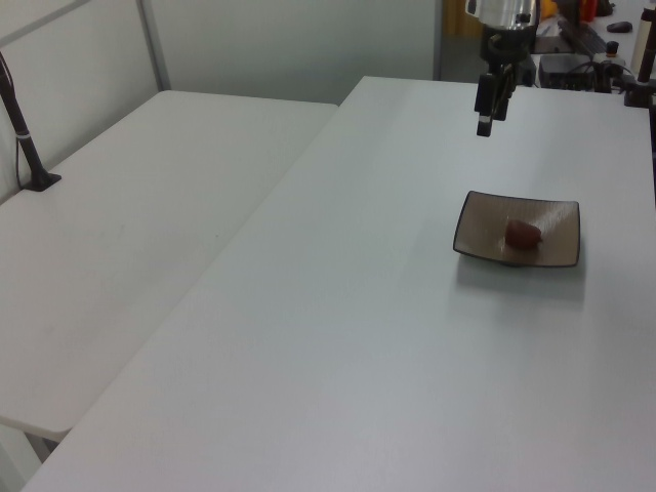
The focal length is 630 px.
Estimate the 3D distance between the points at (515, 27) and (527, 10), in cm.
2.8
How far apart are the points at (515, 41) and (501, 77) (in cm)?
5.8
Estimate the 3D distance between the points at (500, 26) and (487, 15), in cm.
2.7
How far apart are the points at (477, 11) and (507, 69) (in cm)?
10.3
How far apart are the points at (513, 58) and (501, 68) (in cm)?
2.1
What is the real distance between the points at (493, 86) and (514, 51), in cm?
6.3
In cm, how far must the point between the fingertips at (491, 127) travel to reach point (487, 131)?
5.5
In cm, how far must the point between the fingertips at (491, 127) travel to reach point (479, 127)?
5.9
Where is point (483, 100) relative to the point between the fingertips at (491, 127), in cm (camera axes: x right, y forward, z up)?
-2.9, -6.0, 3.1
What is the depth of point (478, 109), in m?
0.982
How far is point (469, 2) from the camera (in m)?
1.014
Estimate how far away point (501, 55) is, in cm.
96.6
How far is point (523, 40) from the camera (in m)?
0.959
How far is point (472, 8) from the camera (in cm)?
100.9
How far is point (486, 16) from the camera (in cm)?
95.1
